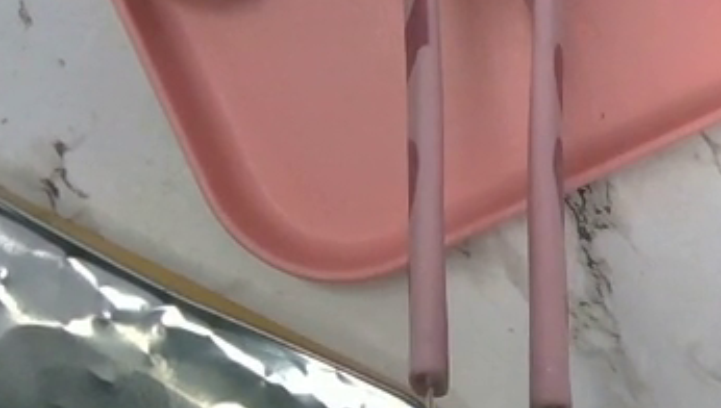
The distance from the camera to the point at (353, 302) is 9 in.
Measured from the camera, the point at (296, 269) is 8 in away.
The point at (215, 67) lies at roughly 9 in from the camera.
